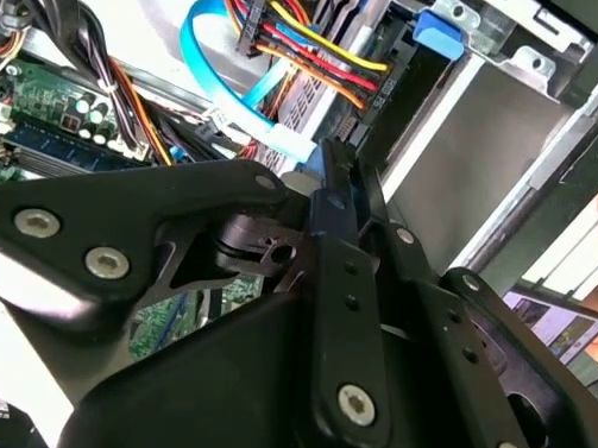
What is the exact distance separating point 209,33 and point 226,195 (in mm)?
228

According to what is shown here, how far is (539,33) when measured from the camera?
145mm

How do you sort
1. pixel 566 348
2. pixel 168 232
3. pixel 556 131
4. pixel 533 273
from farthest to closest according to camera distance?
pixel 566 348 > pixel 533 273 > pixel 556 131 > pixel 168 232

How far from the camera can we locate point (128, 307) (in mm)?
69

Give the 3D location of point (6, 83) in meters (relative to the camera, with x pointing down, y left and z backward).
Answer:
(-0.083, 0.173, -0.275)

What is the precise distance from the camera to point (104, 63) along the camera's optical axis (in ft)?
0.738

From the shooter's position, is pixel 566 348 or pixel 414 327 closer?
pixel 414 327

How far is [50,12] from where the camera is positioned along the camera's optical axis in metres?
0.177

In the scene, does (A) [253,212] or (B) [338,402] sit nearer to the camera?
(B) [338,402]

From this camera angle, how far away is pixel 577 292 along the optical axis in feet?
1.466

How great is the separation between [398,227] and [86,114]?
24.2cm

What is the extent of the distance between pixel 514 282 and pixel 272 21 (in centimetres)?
13.8

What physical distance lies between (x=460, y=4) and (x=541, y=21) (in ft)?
0.083

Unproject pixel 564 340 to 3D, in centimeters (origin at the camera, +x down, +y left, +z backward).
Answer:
(11.7, -26.6, -46.8)

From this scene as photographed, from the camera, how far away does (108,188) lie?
0.085m

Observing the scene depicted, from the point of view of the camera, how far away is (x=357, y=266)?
9.4 cm

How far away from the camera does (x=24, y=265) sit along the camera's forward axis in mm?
65

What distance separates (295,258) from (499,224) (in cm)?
11.3

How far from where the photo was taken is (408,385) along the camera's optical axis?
0.083 m

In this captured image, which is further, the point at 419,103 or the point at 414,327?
the point at 419,103

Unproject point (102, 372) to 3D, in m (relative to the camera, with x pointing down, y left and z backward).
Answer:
(0.021, 0.028, -0.069)

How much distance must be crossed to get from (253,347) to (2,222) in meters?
0.041

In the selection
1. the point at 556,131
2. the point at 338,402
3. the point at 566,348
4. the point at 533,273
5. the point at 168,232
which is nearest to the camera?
the point at 338,402
